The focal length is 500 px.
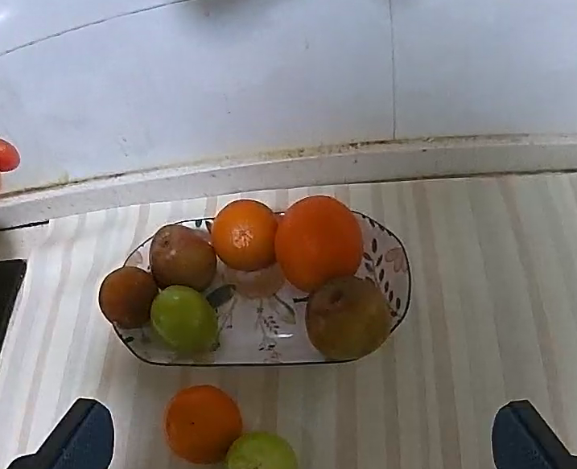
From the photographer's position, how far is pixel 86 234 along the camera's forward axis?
555 millimetres

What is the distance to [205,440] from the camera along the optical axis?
34.4 cm

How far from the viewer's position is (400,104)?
1.521 ft

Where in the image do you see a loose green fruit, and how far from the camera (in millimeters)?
(262, 466), 315 millimeters

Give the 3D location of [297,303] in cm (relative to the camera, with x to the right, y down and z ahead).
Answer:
(0.8, 6.2, 44.6)

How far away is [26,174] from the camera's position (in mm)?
539

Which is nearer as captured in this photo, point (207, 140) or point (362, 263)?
point (362, 263)

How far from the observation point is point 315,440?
0.37 meters

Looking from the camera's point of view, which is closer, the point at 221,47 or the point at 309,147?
the point at 221,47

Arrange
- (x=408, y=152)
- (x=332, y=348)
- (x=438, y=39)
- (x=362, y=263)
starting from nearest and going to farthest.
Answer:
(x=332, y=348) < (x=438, y=39) < (x=362, y=263) < (x=408, y=152)

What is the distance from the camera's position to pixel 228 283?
470 mm

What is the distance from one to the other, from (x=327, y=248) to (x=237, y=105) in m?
0.17

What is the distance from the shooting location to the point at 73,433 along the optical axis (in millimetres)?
93

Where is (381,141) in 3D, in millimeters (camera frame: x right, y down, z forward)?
(95, -96, 503)

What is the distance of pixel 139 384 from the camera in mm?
428

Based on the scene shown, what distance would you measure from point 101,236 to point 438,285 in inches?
14.64

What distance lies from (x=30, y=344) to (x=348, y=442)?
1.132 feet

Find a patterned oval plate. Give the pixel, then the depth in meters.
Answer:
[397,274], 0.429 meters

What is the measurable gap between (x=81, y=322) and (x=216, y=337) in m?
0.17
